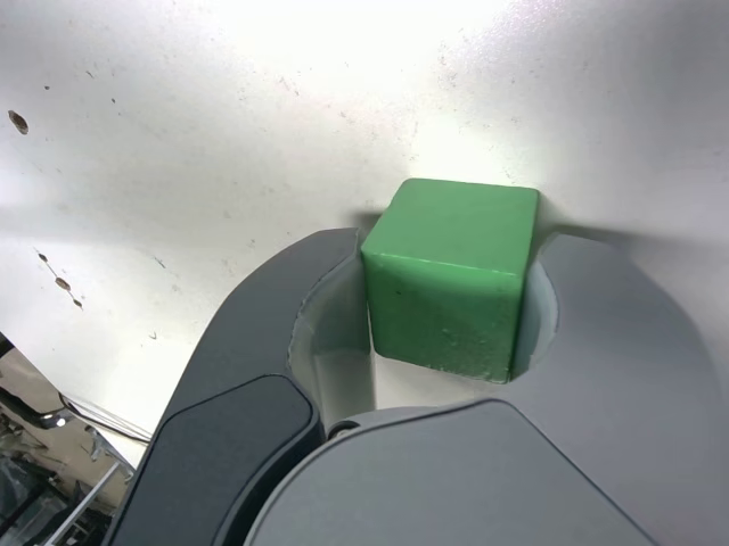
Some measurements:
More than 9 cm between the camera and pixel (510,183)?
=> yes
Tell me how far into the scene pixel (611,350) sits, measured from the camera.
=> 6.9 cm
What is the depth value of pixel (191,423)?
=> 7.0 cm
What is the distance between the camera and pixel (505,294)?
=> 9.8 cm
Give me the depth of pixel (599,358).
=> 6.8 cm
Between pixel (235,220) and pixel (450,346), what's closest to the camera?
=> pixel (450,346)
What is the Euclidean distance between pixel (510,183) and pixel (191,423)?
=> 10.2 cm
